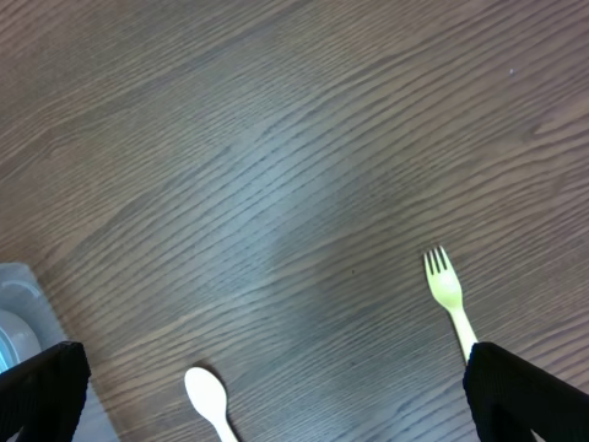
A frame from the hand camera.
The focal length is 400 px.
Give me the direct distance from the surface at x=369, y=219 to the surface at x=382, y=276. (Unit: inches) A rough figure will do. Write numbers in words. two inches
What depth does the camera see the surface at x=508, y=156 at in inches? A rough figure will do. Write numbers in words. fourteen inches
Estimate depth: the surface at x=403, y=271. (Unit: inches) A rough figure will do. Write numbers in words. fourteen inches
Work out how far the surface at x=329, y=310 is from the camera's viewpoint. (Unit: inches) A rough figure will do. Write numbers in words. fifteen inches
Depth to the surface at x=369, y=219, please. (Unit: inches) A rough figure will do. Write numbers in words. fourteen inches
